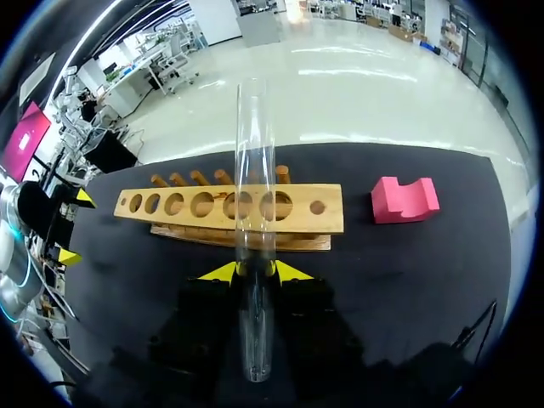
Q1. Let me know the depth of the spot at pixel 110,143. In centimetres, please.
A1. 129.0 cm.

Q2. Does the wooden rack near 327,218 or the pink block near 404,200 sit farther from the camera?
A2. The pink block.

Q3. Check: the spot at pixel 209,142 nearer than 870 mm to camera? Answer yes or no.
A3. No.

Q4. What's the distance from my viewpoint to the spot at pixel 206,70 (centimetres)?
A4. 241.1 cm.

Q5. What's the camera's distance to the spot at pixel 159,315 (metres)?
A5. 0.178 m.

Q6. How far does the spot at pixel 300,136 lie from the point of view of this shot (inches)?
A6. 52.5 in.

